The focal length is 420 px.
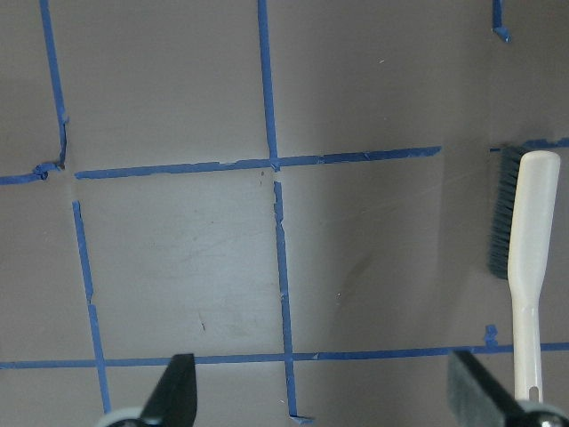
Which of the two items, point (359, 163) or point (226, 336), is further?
point (226, 336)

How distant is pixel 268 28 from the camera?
1.461ft

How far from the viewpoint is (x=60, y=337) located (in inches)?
20.92

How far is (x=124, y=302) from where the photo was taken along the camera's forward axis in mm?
518

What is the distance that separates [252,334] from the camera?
517mm

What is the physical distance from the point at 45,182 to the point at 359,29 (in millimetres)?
400

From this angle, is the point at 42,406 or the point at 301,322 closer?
the point at 301,322

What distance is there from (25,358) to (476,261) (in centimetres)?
58.2

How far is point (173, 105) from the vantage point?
467mm

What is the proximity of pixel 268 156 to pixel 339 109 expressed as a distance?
9.3cm

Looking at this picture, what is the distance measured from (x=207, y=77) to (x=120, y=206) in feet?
0.601

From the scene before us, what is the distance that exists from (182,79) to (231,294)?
256mm

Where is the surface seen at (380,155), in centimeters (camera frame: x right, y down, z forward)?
(9.9, -6.6, 46.7)

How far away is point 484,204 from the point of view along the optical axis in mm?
473

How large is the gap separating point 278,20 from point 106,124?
22.6 centimetres

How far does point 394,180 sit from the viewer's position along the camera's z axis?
0.471 m

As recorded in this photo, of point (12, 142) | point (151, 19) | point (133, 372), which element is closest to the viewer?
point (151, 19)

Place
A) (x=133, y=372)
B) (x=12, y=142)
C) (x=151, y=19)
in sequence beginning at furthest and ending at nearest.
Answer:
(x=133, y=372)
(x=12, y=142)
(x=151, y=19)

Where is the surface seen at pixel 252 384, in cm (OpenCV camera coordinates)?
(-5.1, 21.8, 53.0)

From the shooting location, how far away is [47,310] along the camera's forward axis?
52.5 cm

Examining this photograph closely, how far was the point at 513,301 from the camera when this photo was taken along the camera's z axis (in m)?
0.445

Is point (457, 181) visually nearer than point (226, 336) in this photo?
Yes

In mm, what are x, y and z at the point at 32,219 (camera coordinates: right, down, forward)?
(-314, 6, 502)
